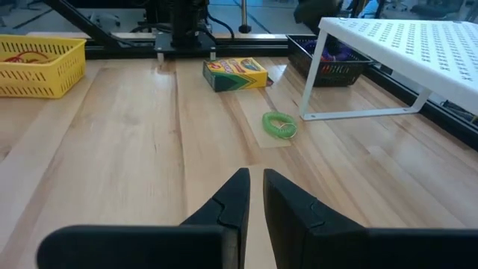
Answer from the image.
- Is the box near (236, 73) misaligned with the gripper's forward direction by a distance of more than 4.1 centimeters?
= no
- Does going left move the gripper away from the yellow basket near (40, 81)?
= no
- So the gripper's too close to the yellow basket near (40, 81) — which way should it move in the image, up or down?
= down
